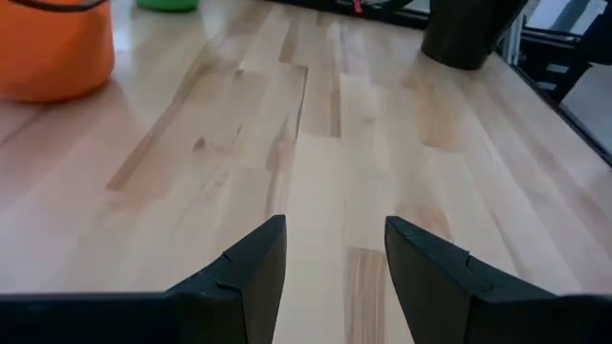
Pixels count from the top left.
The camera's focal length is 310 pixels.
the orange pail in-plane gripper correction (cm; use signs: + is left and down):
[20.5, -7.8]
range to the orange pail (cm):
23.6
